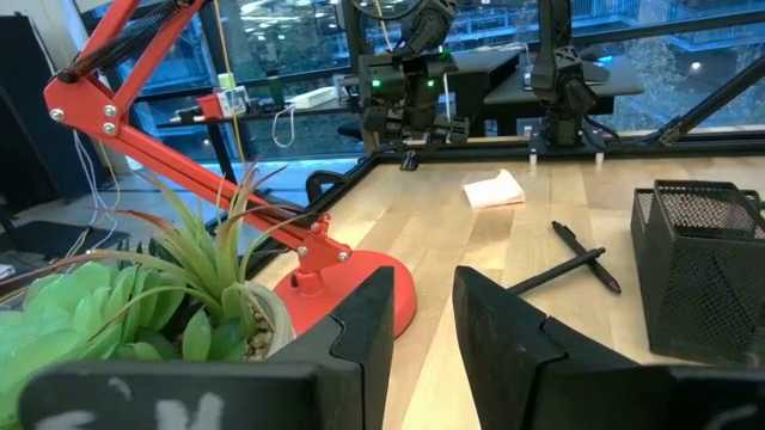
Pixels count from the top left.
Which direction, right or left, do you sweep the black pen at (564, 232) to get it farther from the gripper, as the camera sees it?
right
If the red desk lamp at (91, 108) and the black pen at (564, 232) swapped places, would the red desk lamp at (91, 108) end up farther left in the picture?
no
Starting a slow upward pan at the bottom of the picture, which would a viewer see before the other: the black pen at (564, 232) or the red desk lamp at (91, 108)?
the black pen
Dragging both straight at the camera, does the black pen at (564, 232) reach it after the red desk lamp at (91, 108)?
yes
